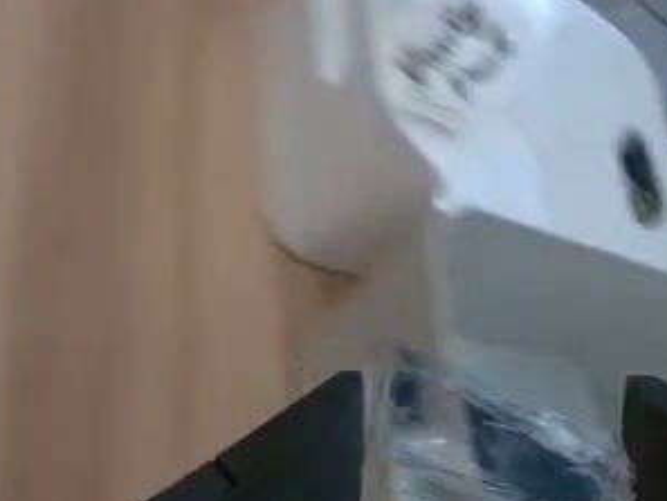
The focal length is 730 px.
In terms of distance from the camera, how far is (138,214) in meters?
0.24

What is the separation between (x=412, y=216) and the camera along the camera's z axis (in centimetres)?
23.3

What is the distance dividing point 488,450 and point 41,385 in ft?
0.51

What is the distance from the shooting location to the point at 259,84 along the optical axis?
11.73 inches

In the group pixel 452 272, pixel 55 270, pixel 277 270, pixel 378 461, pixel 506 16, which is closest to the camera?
pixel 378 461

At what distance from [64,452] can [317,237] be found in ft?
0.35

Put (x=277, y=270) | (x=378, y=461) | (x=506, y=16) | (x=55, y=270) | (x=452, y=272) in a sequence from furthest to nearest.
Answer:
(x=506, y=16), (x=277, y=270), (x=452, y=272), (x=55, y=270), (x=378, y=461)

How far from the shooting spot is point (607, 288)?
0.28m

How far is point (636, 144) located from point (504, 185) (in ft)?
0.23

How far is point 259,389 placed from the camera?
24.2 cm

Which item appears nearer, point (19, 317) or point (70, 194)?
point (19, 317)

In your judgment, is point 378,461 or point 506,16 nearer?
point 378,461

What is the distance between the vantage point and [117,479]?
8.03 inches

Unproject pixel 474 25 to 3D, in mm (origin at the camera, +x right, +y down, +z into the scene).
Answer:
(59, -92, 297)

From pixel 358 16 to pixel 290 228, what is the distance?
77 mm

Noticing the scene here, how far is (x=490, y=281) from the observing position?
0.26 meters

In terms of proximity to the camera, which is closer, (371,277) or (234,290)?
(371,277)

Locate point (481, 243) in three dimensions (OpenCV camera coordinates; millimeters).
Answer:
(48, -2, 232)

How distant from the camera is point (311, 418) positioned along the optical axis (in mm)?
86

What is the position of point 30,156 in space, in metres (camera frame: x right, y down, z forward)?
(-0.088, -0.028, 0.231)

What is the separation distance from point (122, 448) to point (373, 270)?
87 millimetres

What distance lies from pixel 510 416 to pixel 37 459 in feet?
0.61

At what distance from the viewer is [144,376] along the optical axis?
0.22 metres
